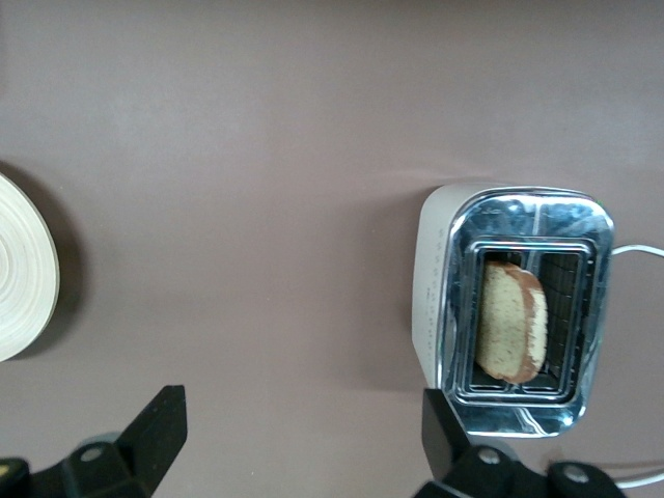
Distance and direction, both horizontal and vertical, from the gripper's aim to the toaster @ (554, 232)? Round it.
right by 0.21 m; up by 0.05 m

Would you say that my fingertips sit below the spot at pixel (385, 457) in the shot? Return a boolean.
false

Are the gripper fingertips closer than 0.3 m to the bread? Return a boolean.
true

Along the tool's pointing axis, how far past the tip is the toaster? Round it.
~0.20 m

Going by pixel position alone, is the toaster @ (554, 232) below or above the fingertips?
above

